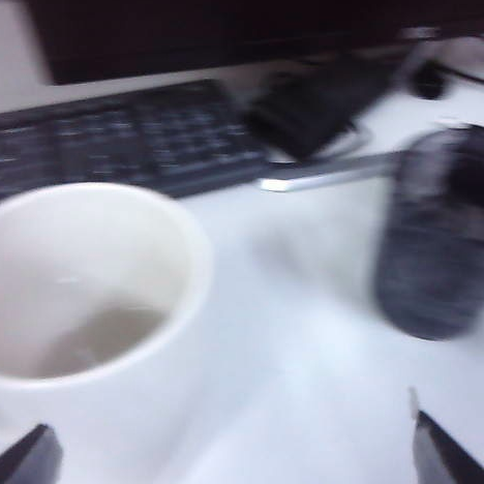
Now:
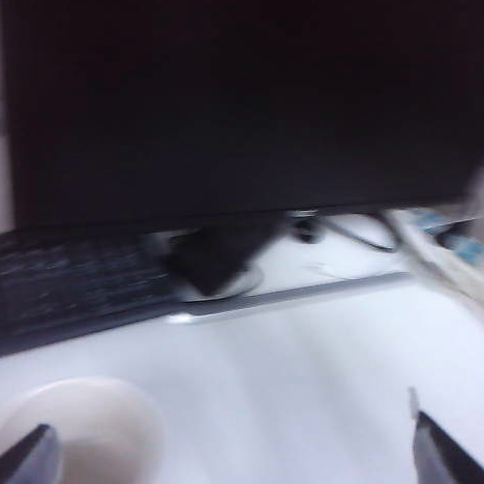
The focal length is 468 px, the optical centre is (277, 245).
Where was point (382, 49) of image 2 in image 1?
out of view
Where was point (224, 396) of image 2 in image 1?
[323, 268]
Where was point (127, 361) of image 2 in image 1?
[203, 230]
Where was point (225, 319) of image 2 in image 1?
[324, 185]
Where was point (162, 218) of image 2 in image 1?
[227, 43]
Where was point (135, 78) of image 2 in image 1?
out of view
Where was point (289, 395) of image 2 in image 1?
hidden
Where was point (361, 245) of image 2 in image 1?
out of view
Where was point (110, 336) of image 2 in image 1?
[183, 205]
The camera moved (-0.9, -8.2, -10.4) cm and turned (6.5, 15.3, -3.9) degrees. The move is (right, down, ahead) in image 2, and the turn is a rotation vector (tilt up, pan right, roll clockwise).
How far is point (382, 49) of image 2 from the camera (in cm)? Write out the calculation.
In image 1: out of view, so can't triangulate
Depth: about 39.9 cm
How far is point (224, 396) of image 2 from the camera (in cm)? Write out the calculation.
In image 1: (323, 268)
Lens distortion: small
With the camera's turn undone = (323, 268) rotated by (-6.5, -15.3, 3.9) degrees = (193, 321)
Parallax in y = 321 - 396 = -75 px
Pixels from centre = 321 - 245 = 76 px
Depth = (focal length * move down - pixels from centre * move ahead) / parallax = (468 * (-8.2) - 76 * (-10.4)) / (-75) = (-3837.6 - (-790.4)) / (-75) = -3047.2 / (-75) = 40.6 cm
